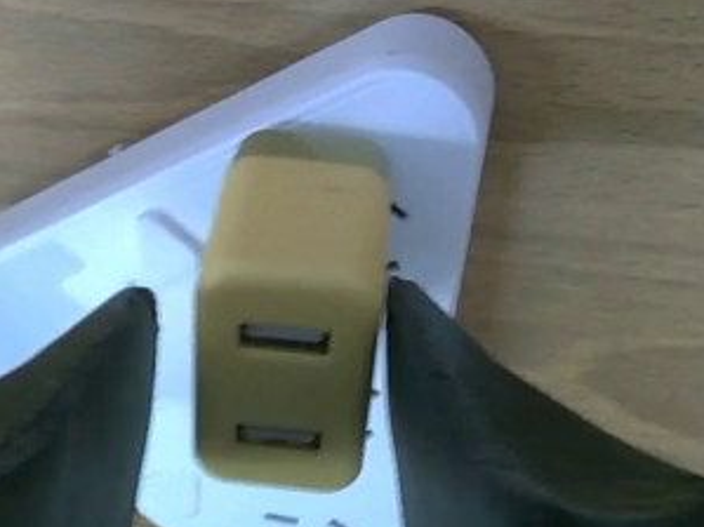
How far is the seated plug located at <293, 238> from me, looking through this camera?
0.135 meters
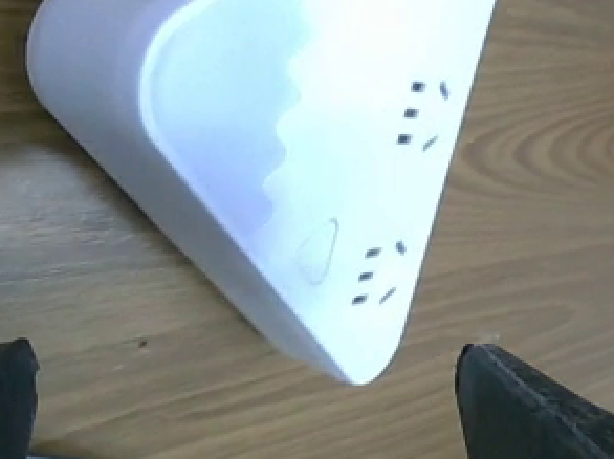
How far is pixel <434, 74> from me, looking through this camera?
0.199 meters
